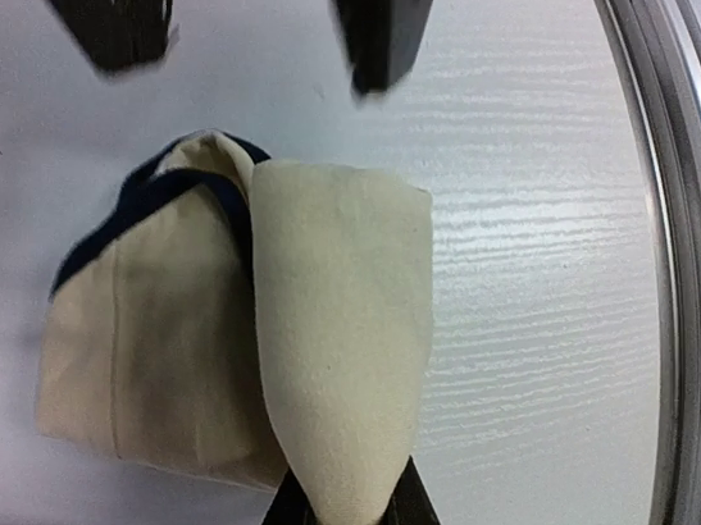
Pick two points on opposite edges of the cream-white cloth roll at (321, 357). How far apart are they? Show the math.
Real size ≈ 3.1 cm
Edges: (260, 357), (427, 357)
Apparent size = 427 − 260 = 167 px
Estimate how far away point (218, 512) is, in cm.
11.1
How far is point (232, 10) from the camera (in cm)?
12.9
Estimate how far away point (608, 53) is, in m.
0.134
